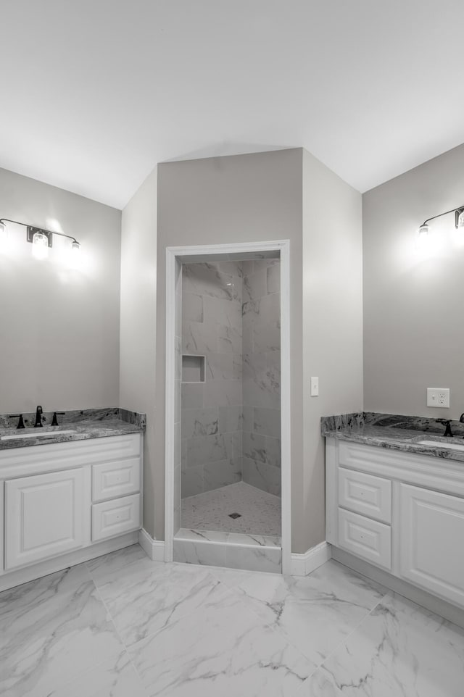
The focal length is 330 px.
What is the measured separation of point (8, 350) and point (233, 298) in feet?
6.97

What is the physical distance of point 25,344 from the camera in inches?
94.4

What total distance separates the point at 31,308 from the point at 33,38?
157 centimetres

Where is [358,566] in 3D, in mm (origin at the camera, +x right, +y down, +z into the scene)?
(783, 1354, 2053)

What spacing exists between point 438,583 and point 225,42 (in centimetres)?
272

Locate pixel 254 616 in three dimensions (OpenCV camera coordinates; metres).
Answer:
(0.11, 1.35, 1.68)

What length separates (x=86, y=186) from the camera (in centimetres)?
258

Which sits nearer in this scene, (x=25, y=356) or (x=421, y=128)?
(x=421, y=128)

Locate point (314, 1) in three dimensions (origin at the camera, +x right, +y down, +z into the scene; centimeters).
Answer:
(32, -135, 129)

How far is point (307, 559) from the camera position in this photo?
6.68 ft

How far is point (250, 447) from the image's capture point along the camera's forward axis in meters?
3.51

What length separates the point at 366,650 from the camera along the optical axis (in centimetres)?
147

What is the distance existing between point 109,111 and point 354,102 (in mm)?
1347

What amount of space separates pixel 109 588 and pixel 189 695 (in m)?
0.84

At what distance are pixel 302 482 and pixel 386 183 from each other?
2.20 m

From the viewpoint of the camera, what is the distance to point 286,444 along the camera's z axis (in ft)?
6.83

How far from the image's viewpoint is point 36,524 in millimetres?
1940

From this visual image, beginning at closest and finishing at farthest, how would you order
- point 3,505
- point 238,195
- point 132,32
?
point 132,32, point 3,505, point 238,195

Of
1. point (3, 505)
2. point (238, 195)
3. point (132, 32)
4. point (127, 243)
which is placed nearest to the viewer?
point (132, 32)

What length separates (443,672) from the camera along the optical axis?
4.45 feet

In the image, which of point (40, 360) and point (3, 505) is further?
point (40, 360)

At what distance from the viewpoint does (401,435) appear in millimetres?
2059

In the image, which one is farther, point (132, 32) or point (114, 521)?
point (114, 521)
